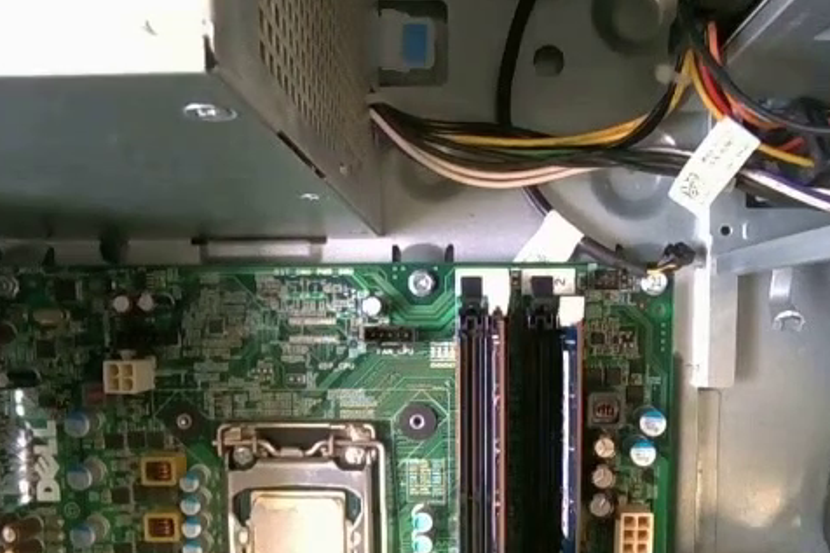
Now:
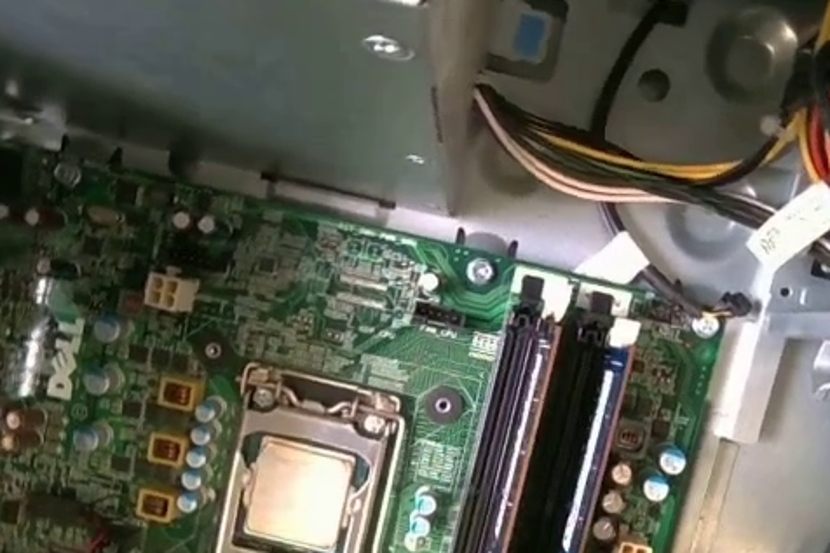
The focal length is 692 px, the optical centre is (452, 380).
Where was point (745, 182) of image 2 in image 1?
[660, 133]
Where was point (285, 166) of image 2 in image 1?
[210, 227]
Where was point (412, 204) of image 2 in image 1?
[340, 235]
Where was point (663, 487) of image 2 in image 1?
[650, 450]
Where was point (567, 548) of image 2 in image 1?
[566, 534]
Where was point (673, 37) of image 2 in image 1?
[556, 9]
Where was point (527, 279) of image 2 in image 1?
[465, 281]
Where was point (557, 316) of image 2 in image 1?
[503, 309]
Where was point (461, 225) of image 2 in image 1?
[394, 243]
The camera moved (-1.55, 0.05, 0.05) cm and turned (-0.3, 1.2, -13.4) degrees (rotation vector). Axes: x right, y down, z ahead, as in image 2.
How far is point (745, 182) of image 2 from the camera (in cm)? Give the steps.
In image 1: (660, 133)
Lens distortion: small
Corrected for the turn = (660, 133) rotated by (0.3, -1.2, 13.4) degrees = (696, 184)
Shift in x = 696 - 745 = -49 px
Pixels from centre = 696 - 452 = 244 px
Depth = (focal length * move right - pixels from centre * move ahead) / shift = (692 * (-1.55) - 244 * 0.05) / (-49) = (-1072.6 - 12.2) / (-49) = -1084.8 / (-49) = 22.1 cm
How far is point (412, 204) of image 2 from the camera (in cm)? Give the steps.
In image 1: (340, 235)
Lens distortion: small
Corrected for the turn = (340, 235) rotated by (0.3, -1.2, 13.4) degrees = (362, 207)
Shift in x = 362 - 412 = -50 px
Pixels from centre = 362 - 452 = -90 px
Depth = (focal length * move right - pixels from centre * move ahead) / shift = (692 * (-1.55) - (-90) * 0.05) / (-50) = (-1072.6 - (-4.5)) / (-50) = -1068.1 / (-50) = 21.4 cm
